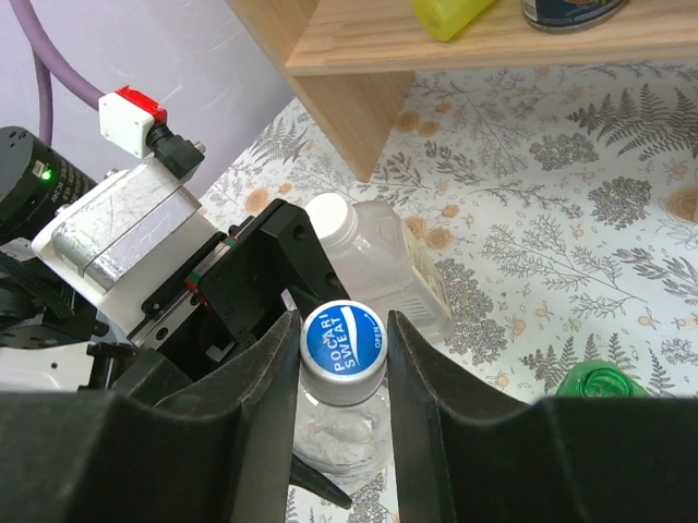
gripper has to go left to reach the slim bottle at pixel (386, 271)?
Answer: no
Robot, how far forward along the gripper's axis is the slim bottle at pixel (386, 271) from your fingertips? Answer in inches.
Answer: 5.0 inches
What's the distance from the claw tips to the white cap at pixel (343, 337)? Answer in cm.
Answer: 1.9 centimetres
